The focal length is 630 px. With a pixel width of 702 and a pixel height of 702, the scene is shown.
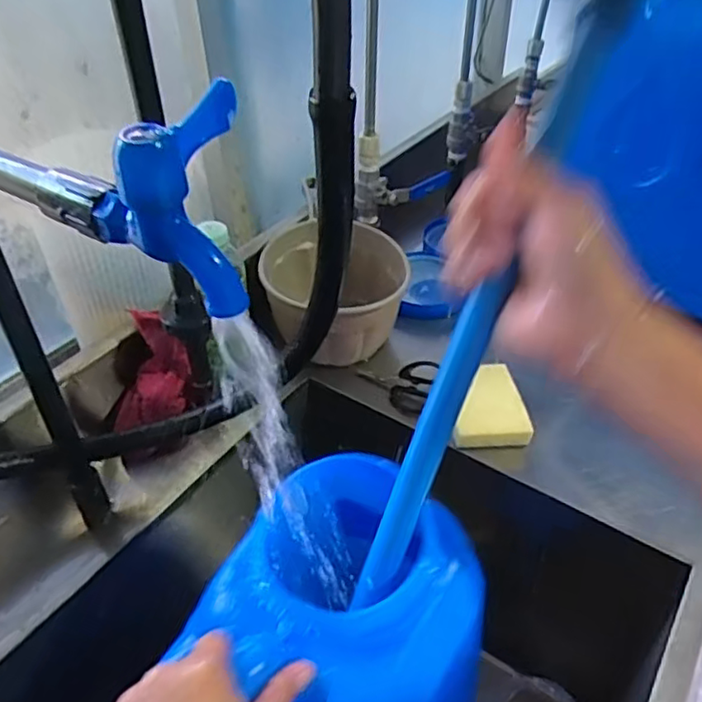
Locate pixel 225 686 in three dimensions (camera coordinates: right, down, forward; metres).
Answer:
(-0.065, 0.173, 0.326)

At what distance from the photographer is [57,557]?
0.604 meters

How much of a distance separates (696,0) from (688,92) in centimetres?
9.0

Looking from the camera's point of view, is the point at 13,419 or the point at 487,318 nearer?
the point at 487,318

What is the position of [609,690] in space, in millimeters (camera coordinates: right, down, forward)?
(304, 398, 740)

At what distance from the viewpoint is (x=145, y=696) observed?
312 mm

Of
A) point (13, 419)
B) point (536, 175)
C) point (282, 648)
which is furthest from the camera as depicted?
point (13, 419)

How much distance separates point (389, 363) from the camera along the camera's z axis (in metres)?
0.780

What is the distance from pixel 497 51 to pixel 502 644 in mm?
1024

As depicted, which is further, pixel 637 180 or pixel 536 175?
pixel 637 180

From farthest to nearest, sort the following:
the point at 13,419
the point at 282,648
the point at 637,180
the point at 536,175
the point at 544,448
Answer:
the point at 637,180 → the point at 544,448 → the point at 13,419 → the point at 282,648 → the point at 536,175

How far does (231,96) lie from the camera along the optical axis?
0.945ft

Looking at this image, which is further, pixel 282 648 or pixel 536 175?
pixel 282 648

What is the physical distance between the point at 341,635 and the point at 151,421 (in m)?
0.336

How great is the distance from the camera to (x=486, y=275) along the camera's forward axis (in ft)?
1.065

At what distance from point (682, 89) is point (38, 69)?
651 mm

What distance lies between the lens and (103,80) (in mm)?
661

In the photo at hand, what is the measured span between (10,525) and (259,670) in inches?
13.97

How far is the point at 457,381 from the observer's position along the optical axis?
365 millimetres

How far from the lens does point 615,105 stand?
2.247 feet

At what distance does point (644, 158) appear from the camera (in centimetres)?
70.4

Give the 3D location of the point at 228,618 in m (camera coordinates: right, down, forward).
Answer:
(-0.079, 0.171, 0.404)

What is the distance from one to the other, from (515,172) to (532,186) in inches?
0.42
